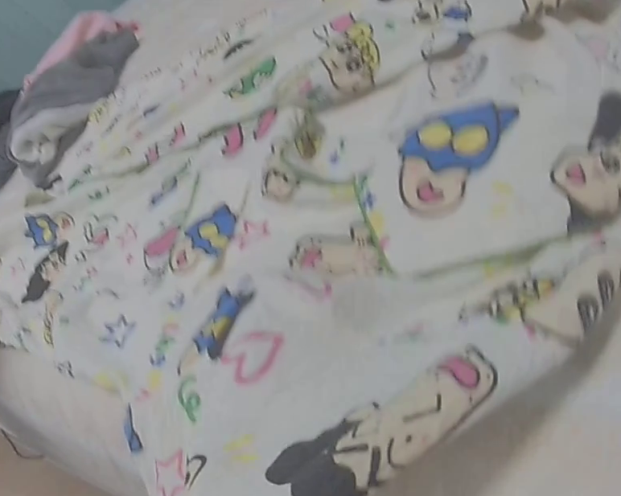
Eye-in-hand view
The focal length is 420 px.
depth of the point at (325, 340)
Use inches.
6.1 inches
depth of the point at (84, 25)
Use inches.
30.1 inches
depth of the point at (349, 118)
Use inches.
10.5 inches
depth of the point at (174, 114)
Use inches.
15.6 inches
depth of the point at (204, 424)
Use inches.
5.6 inches
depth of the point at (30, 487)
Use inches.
29.4 inches
